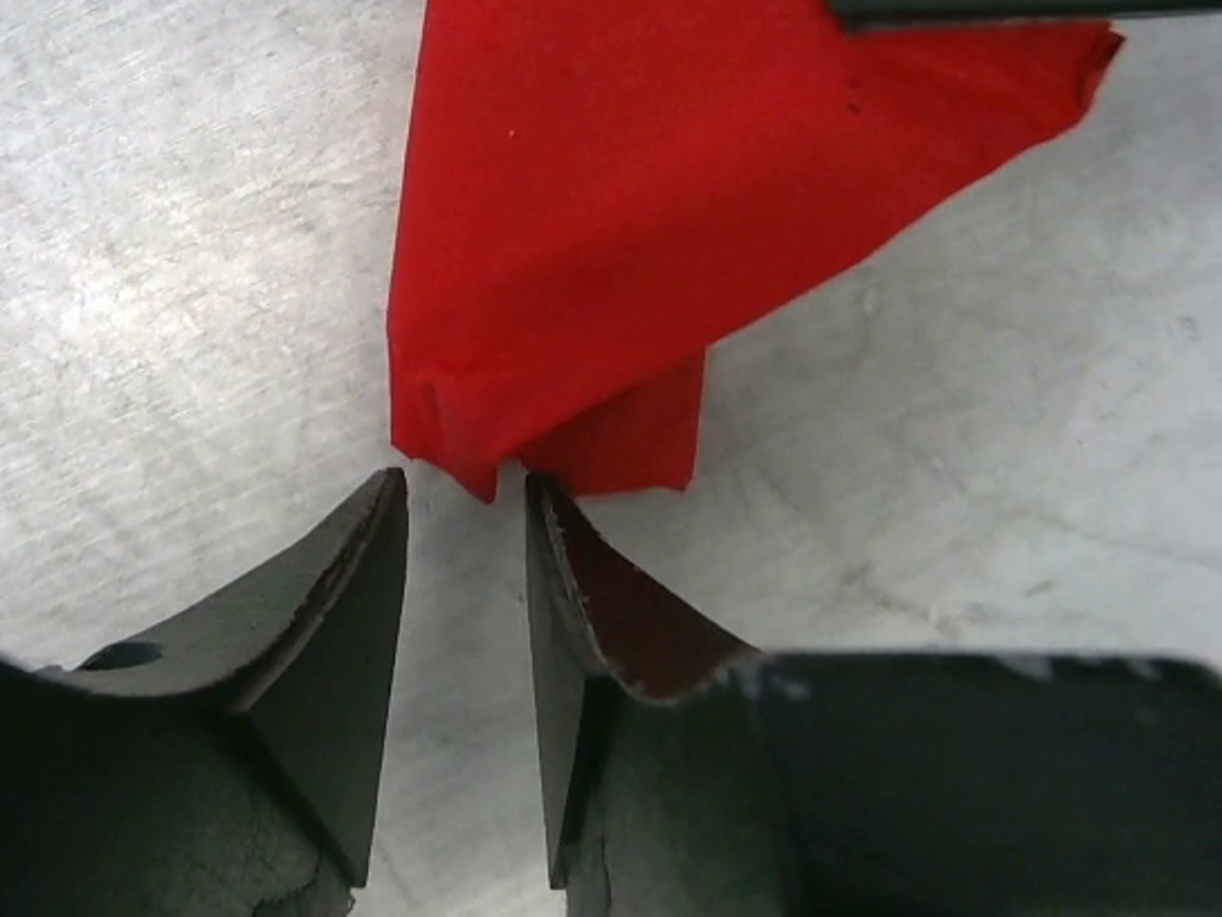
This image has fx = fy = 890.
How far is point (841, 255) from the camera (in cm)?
14.2
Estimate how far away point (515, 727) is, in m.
0.174
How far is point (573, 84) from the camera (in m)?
0.138
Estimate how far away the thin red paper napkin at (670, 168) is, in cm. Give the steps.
True size ≈ 9.4 cm
Edge pixels: (405, 168), (996, 168)
Apparent size = 996 - 405 = 591 px
Distance from the camera = focal length × true size / apparent size = 890 × 9.4 / 591 = 14.2 cm
